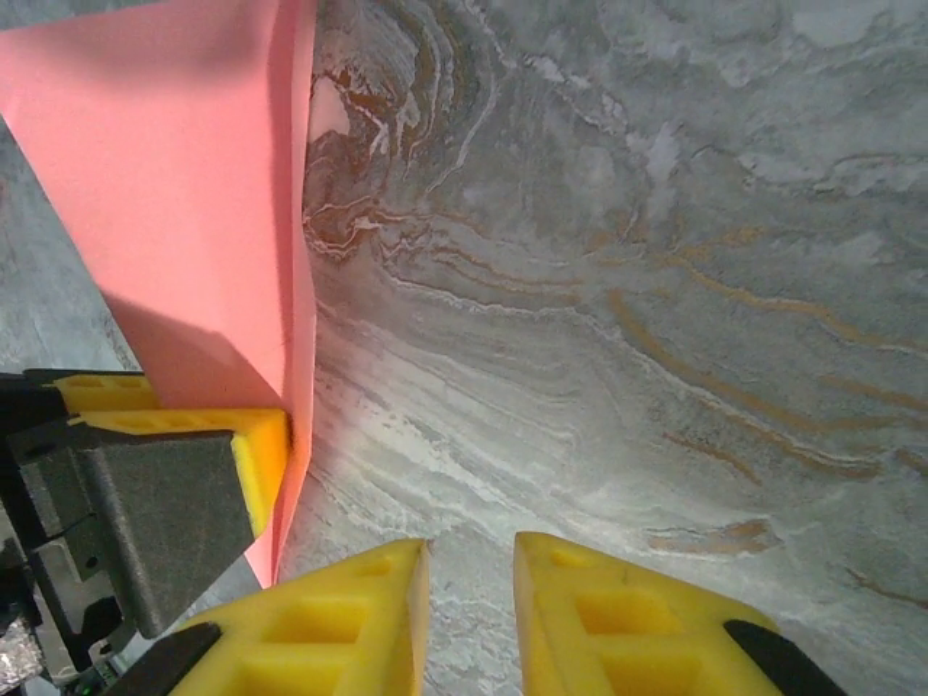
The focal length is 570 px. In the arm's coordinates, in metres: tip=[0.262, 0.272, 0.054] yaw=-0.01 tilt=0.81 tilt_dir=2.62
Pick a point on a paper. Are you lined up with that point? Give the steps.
Paper: at (155, 116)
Going straight down, the gripper lands at: (591, 502)
Error right in the picture ≈ -0.131 m
Error up in the picture ≈ 0.103 m
Picture right, in the arm's axes = (cos(yaw), sin(yaw)) = (cos(-0.01), sin(-0.01)) = (1.000, -0.010)
Picture up, in the arm's axes = (-sin(yaw), cos(yaw)) = (0.010, 1.000)
Move = error right * picture right + error up * picture up = -0.131 * (1.000, -0.010) + 0.103 * (0.010, 1.000) = (-0.130, 0.104) m
Target = tip + move = (0.262, 0.272) + (-0.130, 0.104) = (0.132, 0.376) m
Distance to move = sqrt((-0.130)^2 + 0.104^2) = 0.166 m
Lined up (within 0.02 m)? 0.166 >= 0.02, so no
